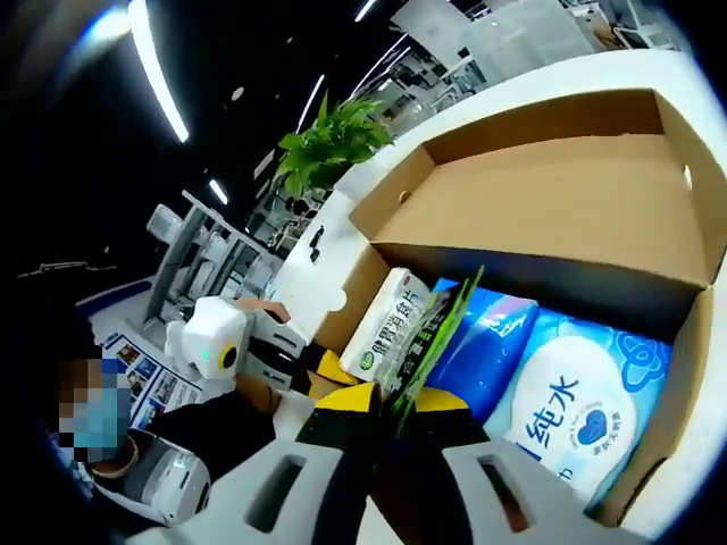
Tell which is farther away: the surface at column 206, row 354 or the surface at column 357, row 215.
the surface at column 357, row 215
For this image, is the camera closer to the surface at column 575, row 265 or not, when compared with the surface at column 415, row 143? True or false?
true
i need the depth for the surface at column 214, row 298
18.6 centimetres
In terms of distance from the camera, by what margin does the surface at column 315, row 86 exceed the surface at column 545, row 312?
351.3 centimetres
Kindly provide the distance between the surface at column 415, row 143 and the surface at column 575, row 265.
84.2 centimetres
